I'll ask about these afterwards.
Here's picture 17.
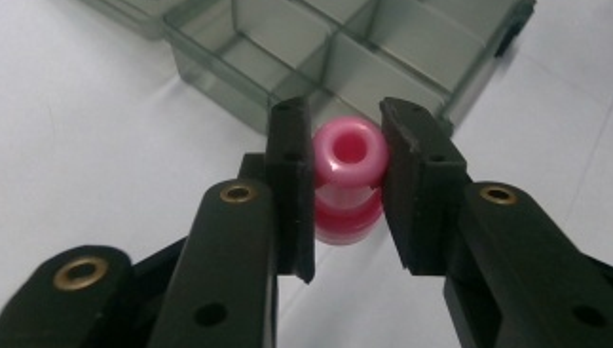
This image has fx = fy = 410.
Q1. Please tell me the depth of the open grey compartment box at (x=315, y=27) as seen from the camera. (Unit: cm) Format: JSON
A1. {"value_cm": 19.9}

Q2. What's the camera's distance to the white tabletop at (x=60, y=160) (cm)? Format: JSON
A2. {"value_cm": 19.6}

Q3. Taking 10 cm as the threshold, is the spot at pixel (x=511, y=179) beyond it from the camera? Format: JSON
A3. {"value": true}

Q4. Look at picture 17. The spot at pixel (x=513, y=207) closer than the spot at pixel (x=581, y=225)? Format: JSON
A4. {"value": true}

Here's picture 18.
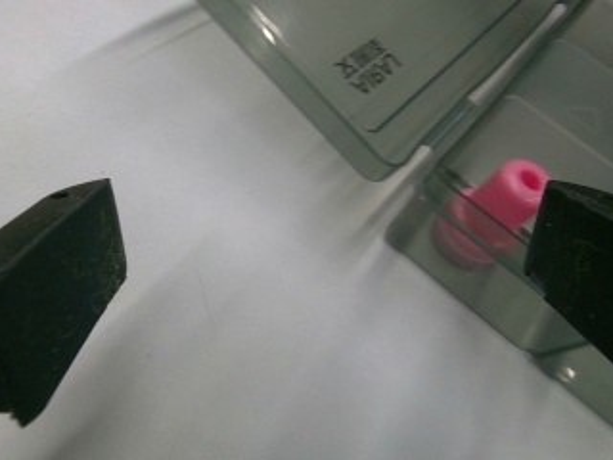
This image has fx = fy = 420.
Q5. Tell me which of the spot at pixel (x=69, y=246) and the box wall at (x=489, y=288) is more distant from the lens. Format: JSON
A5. {"value": "box wall at (x=489, y=288)"}

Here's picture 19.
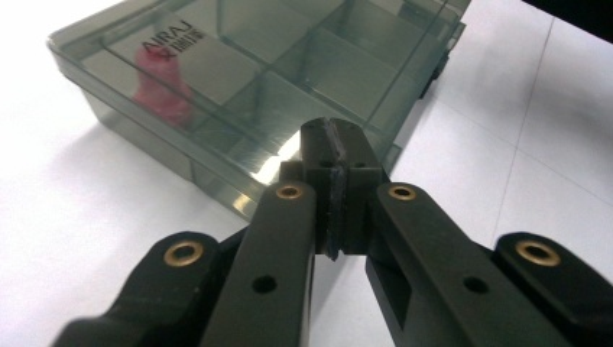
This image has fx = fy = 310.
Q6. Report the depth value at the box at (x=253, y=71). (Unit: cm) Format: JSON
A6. {"value_cm": 14.3}

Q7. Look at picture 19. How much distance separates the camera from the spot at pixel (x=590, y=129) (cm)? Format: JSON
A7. {"value_cm": 25.7}

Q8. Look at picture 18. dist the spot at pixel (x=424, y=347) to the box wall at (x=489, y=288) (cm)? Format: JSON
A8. {"value_cm": 2.8}

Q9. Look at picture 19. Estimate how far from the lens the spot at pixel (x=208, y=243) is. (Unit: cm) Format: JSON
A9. {"value_cm": 6.6}

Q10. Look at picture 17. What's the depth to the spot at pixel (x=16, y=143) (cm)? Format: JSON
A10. {"value_cm": 19.7}

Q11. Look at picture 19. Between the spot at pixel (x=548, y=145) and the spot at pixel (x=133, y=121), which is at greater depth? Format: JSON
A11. {"value": "spot at pixel (x=548, y=145)"}

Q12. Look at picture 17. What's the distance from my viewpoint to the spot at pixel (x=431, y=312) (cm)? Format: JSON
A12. {"value_cm": 18.3}

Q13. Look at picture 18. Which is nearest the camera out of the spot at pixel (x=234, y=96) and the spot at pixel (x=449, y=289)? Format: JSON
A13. {"value": "spot at pixel (x=449, y=289)"}

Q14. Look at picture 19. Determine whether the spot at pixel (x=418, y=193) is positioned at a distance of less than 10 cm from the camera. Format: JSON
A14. {"value": true}

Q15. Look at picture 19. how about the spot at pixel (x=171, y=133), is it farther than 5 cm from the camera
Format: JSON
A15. {"value": true}

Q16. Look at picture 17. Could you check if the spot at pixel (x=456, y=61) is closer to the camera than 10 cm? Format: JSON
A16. {"value": false}

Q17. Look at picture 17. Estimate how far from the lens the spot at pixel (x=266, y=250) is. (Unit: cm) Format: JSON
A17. {"value_cm": 6.4}

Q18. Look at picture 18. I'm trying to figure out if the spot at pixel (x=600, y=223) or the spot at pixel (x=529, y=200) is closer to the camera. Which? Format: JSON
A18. {"value": "spot at pixel (x=600, y=223)"}

